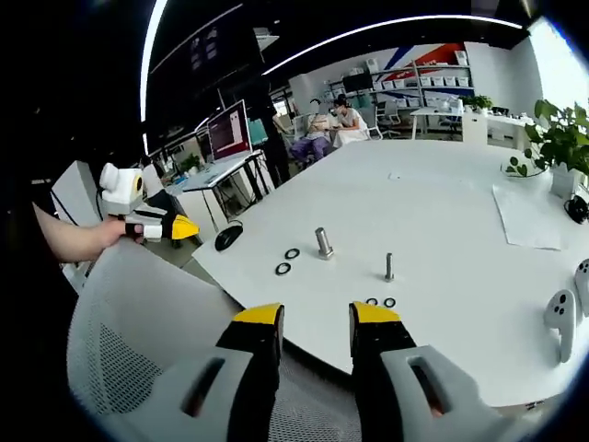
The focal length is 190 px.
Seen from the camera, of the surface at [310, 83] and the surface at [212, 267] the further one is the surface at [310, 83].
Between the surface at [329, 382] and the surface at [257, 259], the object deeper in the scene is the surface at [257, 259].
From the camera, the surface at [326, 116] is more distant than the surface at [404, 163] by 205.5 cm.
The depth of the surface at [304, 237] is 48.4 cm.
